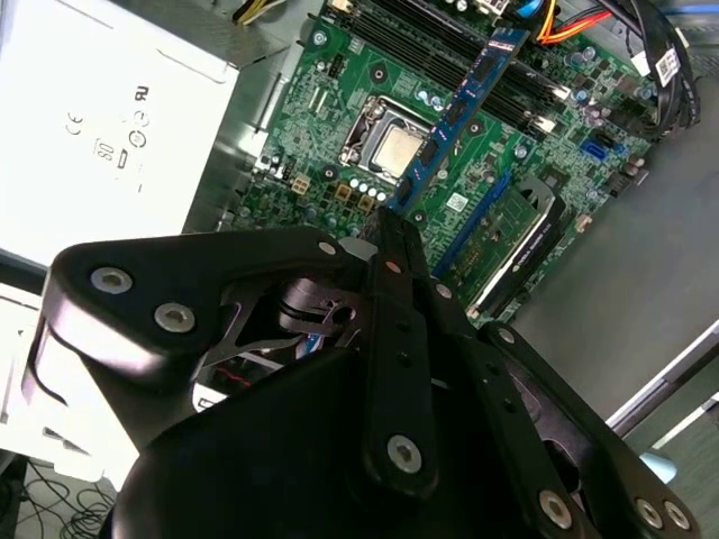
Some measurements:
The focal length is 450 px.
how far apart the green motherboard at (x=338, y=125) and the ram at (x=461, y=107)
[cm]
14.7 cm
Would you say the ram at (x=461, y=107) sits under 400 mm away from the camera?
yes
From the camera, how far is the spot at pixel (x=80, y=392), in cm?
7.2 cm
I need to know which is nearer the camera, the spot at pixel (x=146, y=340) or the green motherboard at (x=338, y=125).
the spot at pixel (x=146, y=340)
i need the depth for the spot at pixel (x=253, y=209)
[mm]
334 mm
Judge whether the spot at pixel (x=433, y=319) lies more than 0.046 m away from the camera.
yes
